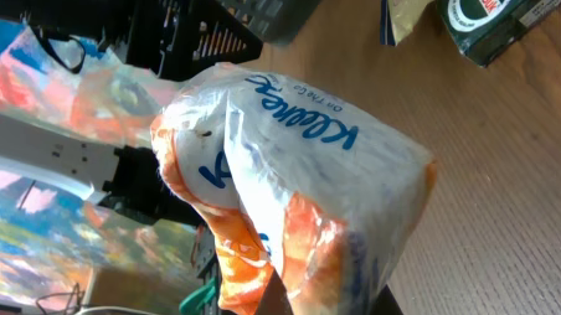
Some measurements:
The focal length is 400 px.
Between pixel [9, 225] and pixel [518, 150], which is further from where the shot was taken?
pixel [9, 225]
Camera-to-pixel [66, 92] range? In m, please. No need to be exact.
1.10 m
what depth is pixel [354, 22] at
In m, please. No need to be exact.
0.44 m
